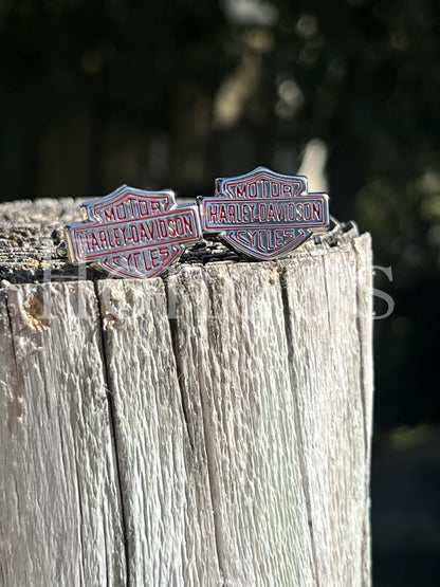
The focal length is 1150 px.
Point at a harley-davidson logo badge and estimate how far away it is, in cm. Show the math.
Location: (133, 232)
Endpoints: (66, 240), (199, 223)
Span in pixels = √((199 − 66)² + (240 − 223)²) = 134 px
True span ≈ 2.0 cm
Depth = focal length × true span / span in pixels = 1150 × 2.0 / 134 = 17.2 cm
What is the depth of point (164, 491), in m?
0.165
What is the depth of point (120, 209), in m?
0.172
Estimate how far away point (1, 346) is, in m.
0.157
